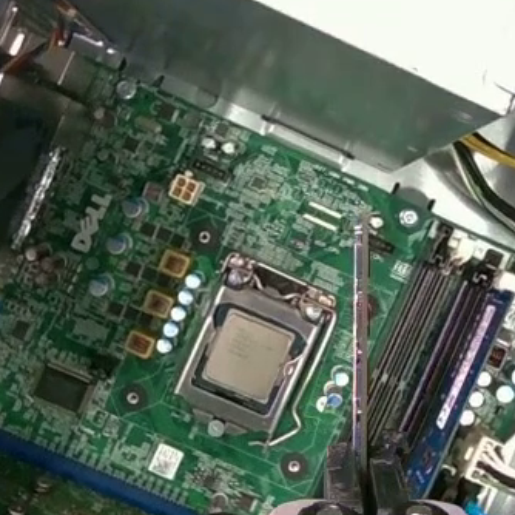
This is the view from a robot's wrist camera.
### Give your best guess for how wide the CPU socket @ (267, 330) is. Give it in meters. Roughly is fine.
0.05

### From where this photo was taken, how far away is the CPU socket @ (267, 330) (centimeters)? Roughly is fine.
26

